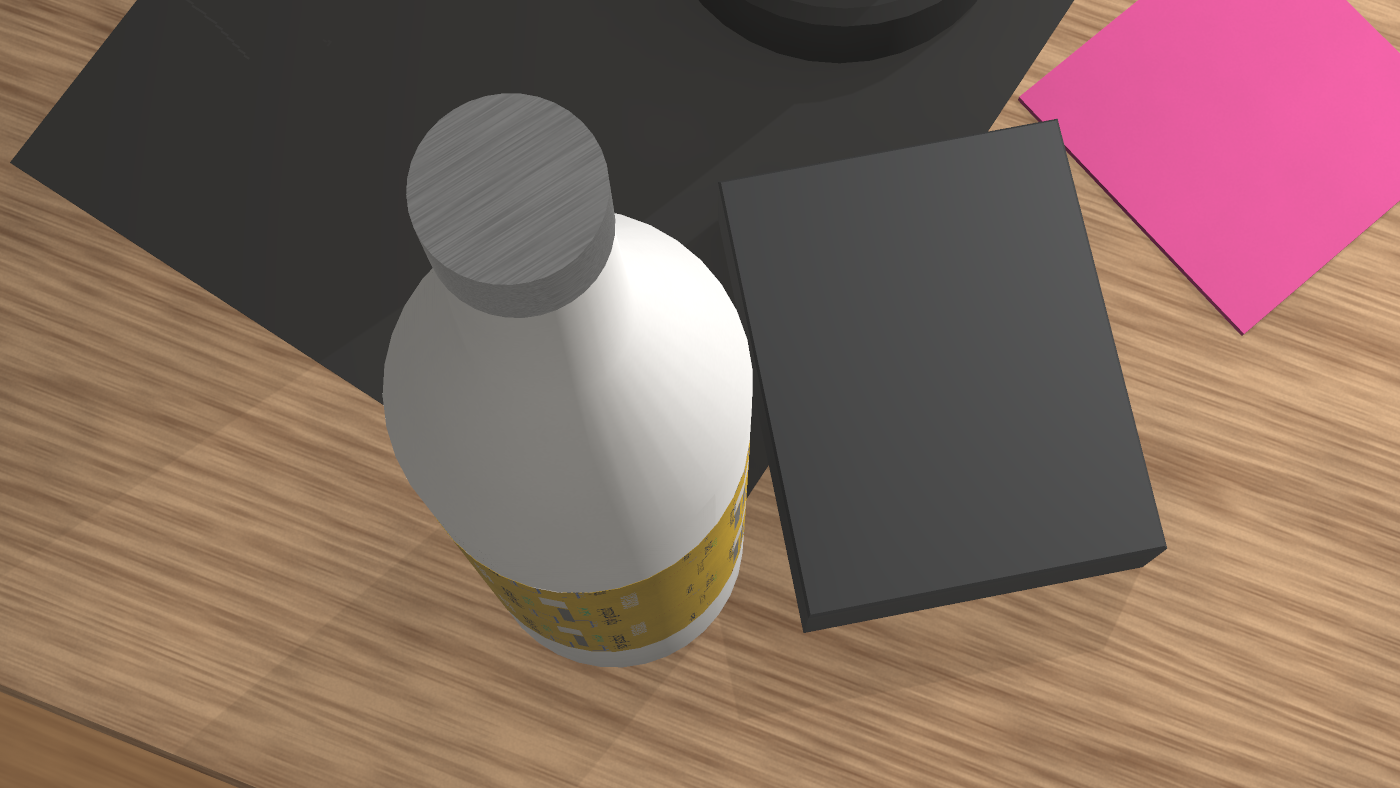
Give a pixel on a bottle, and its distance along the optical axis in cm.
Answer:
(568,389), 34.1 cm

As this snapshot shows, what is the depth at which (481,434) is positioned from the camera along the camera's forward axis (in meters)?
0.36

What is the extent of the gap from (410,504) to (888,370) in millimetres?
149

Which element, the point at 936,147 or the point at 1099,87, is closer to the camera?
the point at 936,147

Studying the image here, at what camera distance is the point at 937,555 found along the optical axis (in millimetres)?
541

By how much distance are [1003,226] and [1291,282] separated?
9.8 cm

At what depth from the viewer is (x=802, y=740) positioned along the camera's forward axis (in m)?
0.56

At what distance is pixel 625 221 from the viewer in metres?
0.40

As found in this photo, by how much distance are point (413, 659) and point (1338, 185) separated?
318 mm

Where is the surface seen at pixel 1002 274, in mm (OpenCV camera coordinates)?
(87, -35, 561)

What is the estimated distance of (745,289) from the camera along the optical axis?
22.06 inches

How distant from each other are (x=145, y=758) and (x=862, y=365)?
1039 millimetres

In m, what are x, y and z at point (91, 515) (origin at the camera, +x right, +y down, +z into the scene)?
(-0.183, 0.036, 0.582)

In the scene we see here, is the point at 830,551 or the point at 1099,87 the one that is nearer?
the point at 830,551

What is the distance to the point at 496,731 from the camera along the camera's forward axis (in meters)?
0.56

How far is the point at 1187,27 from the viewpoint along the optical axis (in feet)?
2.01

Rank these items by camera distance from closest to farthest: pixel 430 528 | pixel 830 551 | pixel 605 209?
1. pixel 605 209
2. pixel 830 551
3. pixel 430 528

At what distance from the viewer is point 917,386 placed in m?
0.55
